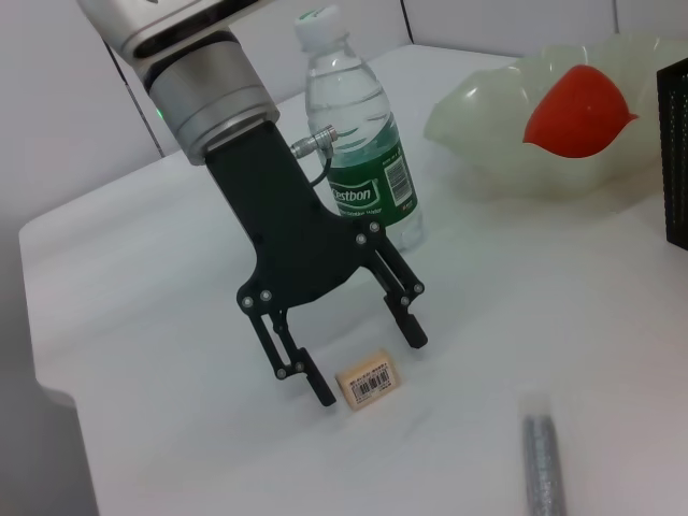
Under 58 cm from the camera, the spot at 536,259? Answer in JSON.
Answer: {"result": true}
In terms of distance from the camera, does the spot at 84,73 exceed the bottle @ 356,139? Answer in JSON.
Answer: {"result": true}
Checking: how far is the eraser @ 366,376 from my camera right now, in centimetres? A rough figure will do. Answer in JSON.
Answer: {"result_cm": 36}
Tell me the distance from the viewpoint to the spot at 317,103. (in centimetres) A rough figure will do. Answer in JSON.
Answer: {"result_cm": 44}
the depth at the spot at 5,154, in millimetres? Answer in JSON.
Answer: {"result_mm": 789}
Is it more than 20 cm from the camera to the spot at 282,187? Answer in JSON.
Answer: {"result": true}
